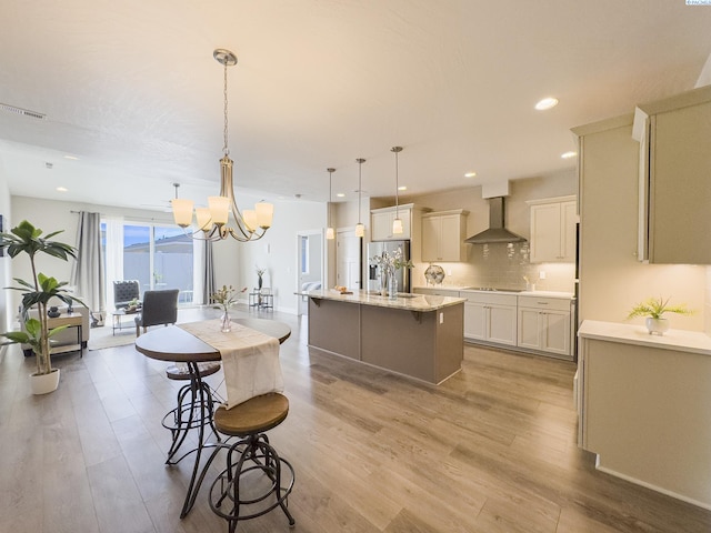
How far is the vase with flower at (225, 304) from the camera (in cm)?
242.4
